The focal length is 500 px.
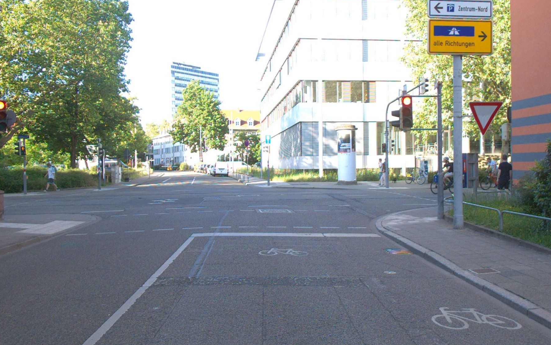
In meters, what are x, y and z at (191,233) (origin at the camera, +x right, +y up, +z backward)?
(-1.92, -1.34, -11.48)

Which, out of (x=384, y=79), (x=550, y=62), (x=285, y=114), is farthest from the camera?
(x=285, y=114)

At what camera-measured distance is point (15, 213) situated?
18561 millimetres

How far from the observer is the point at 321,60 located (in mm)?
43144

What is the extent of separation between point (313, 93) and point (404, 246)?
141 feet

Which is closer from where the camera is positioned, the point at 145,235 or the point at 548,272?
the point at 548,272

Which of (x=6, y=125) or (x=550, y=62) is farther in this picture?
(x=550, y=62)

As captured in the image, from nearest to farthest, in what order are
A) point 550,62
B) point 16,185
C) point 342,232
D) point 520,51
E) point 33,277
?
1. point 33,277
2. point 342,232
3. point 550,62
4. point 520,51
5. point 16,185

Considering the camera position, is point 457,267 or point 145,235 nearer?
point 457,267

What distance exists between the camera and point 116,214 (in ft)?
55.7

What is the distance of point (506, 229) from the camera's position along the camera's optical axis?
389 inches

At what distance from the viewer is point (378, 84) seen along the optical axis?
47.8m

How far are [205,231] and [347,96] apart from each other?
37701 millimetres

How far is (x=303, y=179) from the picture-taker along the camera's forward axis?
40806mm

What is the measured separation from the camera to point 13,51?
2957 cm

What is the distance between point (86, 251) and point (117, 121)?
37.5 meters

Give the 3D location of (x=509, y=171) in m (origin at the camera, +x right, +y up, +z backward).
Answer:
(8.75, 0.03, -18.42)

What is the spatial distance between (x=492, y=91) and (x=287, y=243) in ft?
104

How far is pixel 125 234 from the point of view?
12024mm

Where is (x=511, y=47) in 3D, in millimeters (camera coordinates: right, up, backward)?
(8184, 4118, -16991)

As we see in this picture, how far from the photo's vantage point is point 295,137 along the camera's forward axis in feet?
166

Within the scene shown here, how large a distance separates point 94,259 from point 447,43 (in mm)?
8467

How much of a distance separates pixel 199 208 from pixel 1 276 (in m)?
9.98
